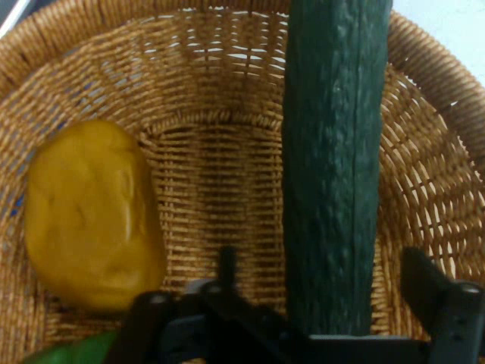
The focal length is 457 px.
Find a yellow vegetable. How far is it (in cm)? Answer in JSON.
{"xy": [91, 212], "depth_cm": 20.1}
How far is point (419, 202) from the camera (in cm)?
22.7
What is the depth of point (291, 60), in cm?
17.7
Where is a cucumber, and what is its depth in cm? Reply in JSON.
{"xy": [333, 151], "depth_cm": 17.1}
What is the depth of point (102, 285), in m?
0.196
